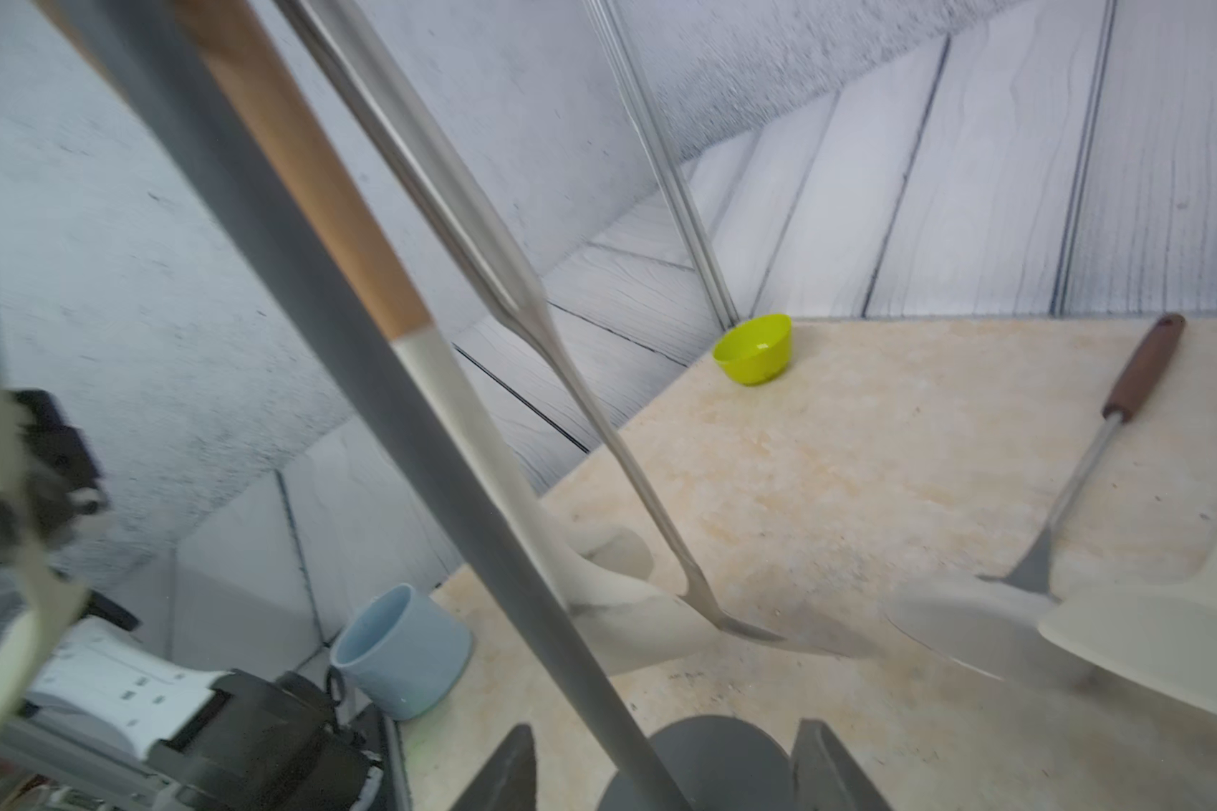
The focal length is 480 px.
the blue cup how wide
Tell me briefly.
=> The blue cup: about 12.5 cm.
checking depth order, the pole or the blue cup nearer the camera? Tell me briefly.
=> Pretty sure it's the pole.
